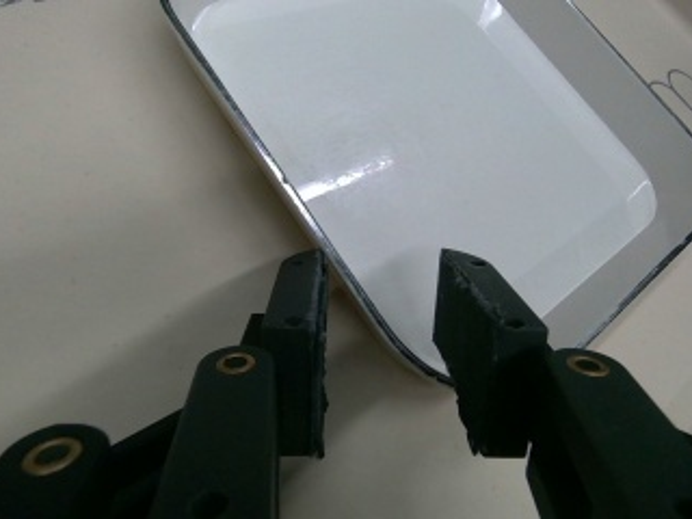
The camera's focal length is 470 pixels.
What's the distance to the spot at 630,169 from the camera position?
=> around 7.4 inches
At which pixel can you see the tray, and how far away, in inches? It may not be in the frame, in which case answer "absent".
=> 442,143, 6.4 inches
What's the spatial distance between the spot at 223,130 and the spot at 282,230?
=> around 1.4 inches
